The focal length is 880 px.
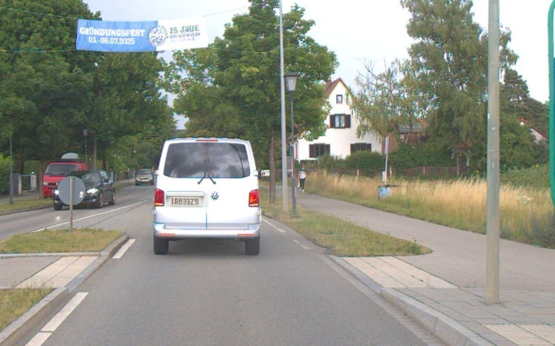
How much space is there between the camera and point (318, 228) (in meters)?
21.4

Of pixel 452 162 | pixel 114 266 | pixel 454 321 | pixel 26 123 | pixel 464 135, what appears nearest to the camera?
pixel 454 321

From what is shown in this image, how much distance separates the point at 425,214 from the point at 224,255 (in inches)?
543

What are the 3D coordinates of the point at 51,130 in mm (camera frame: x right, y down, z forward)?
(-9661, -1719, 36989)

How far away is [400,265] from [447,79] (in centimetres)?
6748

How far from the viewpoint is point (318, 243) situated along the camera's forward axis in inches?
697

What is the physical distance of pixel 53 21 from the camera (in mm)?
54372

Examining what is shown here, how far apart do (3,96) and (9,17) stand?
23178 mm

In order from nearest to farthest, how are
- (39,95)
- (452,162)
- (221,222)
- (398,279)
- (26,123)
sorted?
(398,279) < (221,222) < (26,123) < (39,95) < (452,162)

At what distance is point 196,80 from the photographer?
4543 cm

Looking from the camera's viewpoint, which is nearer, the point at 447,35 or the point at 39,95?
the point at 39,95

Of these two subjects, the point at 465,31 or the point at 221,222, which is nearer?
the point at 221,222

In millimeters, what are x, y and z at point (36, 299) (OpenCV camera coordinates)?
(-2577, 1295, 9304)

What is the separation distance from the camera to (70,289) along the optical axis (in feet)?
35.5

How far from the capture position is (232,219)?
14.4 metres

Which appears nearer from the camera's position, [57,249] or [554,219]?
[57,249]

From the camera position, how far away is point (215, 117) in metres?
48.3

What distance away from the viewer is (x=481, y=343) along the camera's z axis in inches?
280

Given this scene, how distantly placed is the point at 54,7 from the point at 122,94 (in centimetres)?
702

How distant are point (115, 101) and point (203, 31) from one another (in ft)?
93.5

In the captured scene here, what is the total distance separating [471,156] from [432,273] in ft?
221

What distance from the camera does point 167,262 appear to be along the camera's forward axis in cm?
1407

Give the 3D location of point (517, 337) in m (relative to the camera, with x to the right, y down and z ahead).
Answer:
(1.94, 1.27, 7.32)
